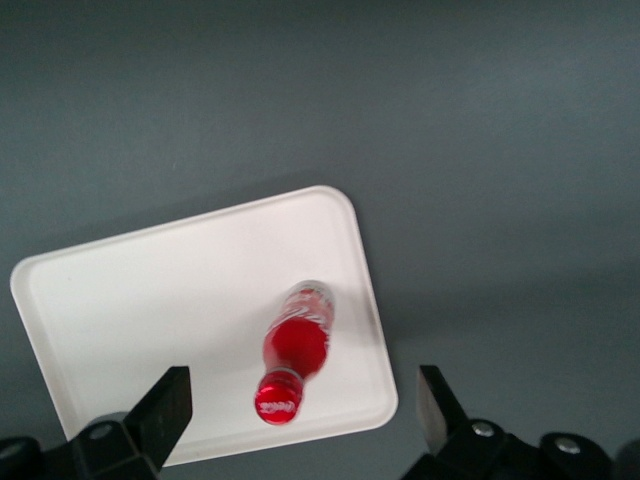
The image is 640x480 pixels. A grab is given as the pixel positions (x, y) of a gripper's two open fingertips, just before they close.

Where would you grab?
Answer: [[248, 360], [323, 380]]

